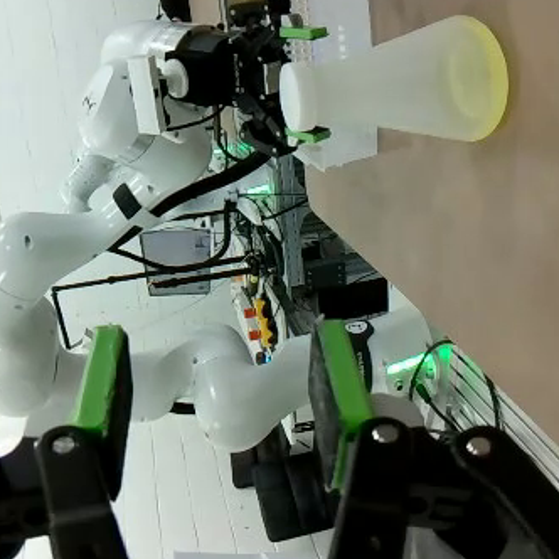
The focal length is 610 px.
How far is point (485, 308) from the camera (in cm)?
51.1
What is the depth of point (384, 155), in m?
0.699
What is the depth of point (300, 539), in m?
2.519
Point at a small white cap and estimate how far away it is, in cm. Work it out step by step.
Pixel: (297, 76)
Opposite edges: (298, 63), (298, 130)
Size in pixels = 130 - 63 = 67 px
Actual size: about 5.8 cm
Distance = focal length * actual size / size in pixels = 610 * 5.8 / 67 = 52.8 cm
